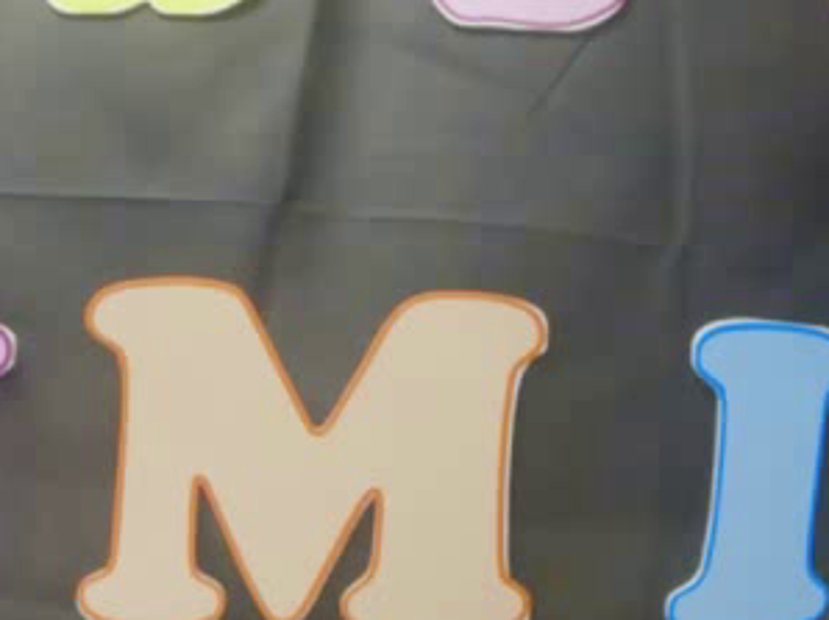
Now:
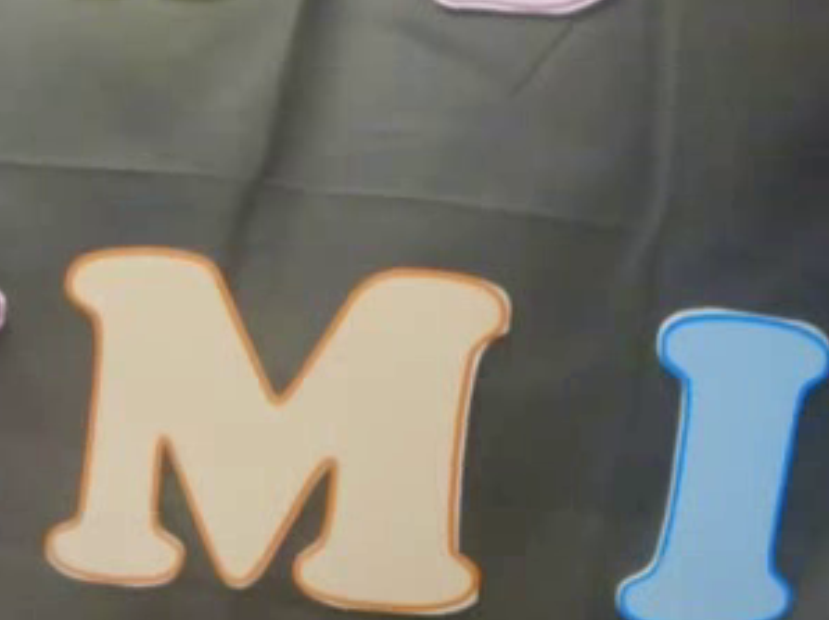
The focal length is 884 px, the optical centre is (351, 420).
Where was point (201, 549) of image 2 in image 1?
[244, 589]
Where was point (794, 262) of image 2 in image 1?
[813, 269]
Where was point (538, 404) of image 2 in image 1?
[577, 422]
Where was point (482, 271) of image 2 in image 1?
[516, 290]
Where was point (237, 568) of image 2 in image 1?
[283, 608]
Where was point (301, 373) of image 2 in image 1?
[340, 402]
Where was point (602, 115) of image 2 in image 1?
[619, 132]
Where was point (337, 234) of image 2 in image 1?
[366, 258]
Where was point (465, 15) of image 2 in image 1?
[479, 33]
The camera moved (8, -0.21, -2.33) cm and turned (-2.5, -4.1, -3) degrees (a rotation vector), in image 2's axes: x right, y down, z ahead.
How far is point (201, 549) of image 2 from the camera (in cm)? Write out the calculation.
Match in image 1: (244, 589)
Lens distortion: too large to triangulate
Estimated depth: about 71.0 cm
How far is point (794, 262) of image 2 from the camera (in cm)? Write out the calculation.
Match in image 1: (813, 269)
Lens distortion: too large to triangulate
Estimated depth: about 67.2 cm
